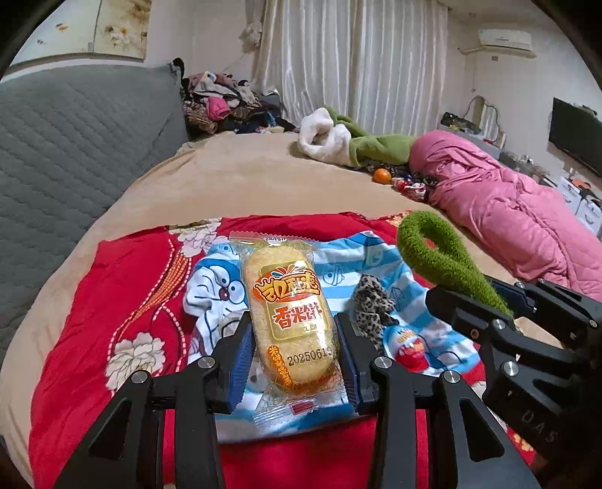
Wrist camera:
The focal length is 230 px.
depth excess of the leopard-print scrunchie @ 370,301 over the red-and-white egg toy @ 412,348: 5.4 cm
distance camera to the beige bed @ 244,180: 69.2 cm
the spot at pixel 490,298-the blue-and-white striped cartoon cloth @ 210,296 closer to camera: the spot at pixel 490,298
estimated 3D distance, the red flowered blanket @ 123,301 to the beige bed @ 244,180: 52.1 cm
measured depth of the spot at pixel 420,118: 220.1 cm
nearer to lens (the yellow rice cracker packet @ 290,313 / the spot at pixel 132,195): the yellow rice cracker packet @ 290,313
